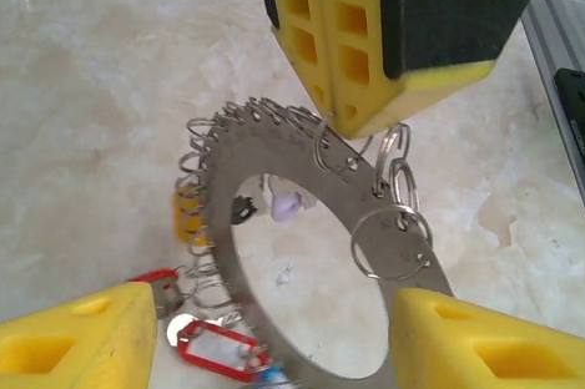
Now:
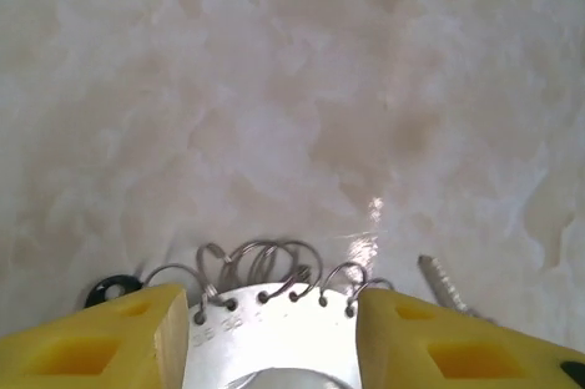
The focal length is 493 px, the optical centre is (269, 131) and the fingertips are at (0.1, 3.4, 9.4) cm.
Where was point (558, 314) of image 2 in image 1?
[517, 273]
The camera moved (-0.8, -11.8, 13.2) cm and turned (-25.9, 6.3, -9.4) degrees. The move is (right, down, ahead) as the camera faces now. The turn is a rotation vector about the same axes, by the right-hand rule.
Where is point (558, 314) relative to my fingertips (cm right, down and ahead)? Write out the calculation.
Match in image 1: (517, 273)
Lens distortion: small
Corrected for the turn = (517, 273) rotated by (25.9, -6.3, 9.4) degrees = (438, 76)
Parallax in y = 76 - 314 = -238 px
Pixels from centre = 76 - 131 = -55 px
Depth = (focal length · move down - pixels from centre · move ahead) / parallax = (493 · (-11.8) - (-55) · 13.2) / (-238) = (-5817.4 - (-726)) / (-238) = -5091.4 / (-238) = 21.4 cm
Right of the camera ≈ 12.7 cm
Down from the camera ≈ 8.1 cm
Offset = (right, down, depth) - fingertips = (12.7, 8.1, 21.4) - (0.1, 3.4, 9.4) = (12.6, 4.7, 12.0) cm
Between the fingers? no
